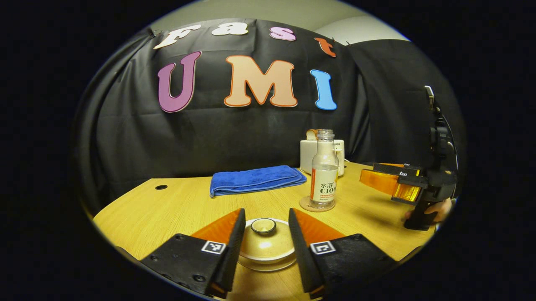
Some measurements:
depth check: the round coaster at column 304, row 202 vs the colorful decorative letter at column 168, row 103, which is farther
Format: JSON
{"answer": "colorful decorative letter"}

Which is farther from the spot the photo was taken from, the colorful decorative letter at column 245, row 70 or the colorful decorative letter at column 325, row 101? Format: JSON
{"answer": "colorful decorative letter at column 325, row 101"}

